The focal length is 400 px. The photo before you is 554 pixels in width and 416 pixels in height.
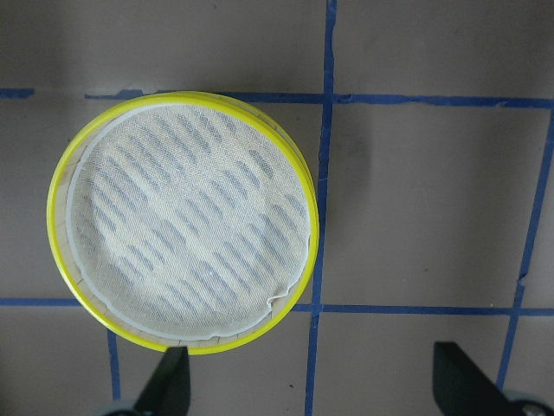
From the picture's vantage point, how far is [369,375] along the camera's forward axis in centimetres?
49.8

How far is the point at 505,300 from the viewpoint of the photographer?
468mm

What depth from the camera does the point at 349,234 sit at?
0.447 metres

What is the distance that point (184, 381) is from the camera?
13.8cm

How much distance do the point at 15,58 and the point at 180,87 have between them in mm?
167

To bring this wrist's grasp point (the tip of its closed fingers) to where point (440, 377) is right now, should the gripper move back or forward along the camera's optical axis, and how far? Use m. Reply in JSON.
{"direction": "back", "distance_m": 0.020}

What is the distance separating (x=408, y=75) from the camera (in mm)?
401

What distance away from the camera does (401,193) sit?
0.434m

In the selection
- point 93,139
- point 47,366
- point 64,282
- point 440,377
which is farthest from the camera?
point 47,366

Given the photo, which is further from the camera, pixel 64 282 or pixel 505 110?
pixel 64 282

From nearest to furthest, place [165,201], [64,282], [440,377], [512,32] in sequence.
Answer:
[440,377] → [165,201] → [512,32] → [64,282]

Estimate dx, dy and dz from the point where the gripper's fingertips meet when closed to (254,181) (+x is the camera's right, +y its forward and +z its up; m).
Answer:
(-0.032, 0.184, 0.080)

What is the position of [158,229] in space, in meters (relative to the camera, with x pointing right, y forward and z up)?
(-0.106, 0.356, -0.019)

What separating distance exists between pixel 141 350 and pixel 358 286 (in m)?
0.274

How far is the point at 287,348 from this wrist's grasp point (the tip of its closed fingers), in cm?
34.7

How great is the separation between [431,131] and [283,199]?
0.601ft

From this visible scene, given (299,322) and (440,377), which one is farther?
(299,322)

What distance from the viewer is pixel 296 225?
350mm

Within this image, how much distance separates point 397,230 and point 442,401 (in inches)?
12.58

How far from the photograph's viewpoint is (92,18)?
1.278ft

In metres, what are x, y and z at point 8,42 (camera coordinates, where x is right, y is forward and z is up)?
(-0.268, 0.396, 0.165)

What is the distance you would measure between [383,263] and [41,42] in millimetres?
423

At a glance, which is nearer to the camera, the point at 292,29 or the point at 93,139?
the point at 93,139

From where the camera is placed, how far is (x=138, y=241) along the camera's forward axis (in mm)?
358

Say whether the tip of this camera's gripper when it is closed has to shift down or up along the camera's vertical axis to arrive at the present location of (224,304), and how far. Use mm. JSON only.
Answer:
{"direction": "down", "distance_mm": 31}

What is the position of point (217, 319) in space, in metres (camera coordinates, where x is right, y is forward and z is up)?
(-0.056, 0.368, -0.102)

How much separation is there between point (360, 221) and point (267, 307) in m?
0.151
